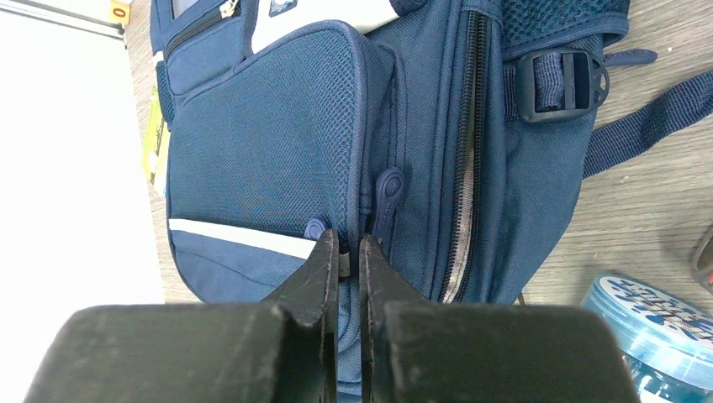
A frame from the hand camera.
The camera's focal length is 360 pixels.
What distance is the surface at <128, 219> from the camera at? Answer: 64.4 centimetres
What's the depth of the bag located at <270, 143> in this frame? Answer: 17.8 centimetres
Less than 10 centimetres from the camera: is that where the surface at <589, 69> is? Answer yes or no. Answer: no
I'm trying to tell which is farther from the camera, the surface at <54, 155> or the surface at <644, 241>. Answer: the surface at <54, 155>
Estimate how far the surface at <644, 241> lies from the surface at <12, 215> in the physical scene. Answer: 74.3 centimetres
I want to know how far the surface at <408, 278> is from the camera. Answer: 15.3 centimetres
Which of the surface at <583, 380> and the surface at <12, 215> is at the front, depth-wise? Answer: the surface at <583, 380>
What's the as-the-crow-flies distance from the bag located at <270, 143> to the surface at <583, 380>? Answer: 16.6 centimetres
